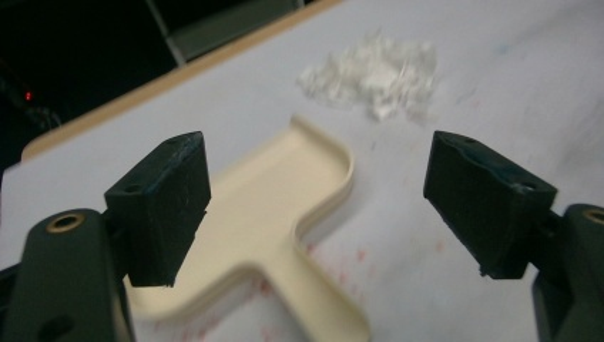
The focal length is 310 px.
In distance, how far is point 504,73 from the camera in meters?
0.272

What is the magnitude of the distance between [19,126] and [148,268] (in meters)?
1.479

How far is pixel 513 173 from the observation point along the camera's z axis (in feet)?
0.257

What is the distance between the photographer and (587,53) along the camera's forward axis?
0.874ft

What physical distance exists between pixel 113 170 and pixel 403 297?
280mm

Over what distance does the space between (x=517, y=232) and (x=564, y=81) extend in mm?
252

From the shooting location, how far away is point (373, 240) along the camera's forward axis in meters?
0.190

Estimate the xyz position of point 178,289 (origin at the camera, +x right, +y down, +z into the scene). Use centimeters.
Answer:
(-7.8, 7.5, 19.5)

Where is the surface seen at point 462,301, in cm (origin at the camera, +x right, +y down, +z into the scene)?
(8.2, 6.6, 15.7)

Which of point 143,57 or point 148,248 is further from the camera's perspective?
point 143,57

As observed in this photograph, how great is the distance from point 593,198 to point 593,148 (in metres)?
0.043

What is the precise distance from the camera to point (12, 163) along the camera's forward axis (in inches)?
40.87

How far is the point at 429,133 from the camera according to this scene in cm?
24.1

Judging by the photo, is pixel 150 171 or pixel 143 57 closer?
pixel 150 171

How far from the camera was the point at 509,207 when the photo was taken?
2.92 inches

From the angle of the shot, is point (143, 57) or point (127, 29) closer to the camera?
point (127, 29)

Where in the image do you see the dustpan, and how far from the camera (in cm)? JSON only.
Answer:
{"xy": [271, 220], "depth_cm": 21.5}

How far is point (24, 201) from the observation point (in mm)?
294
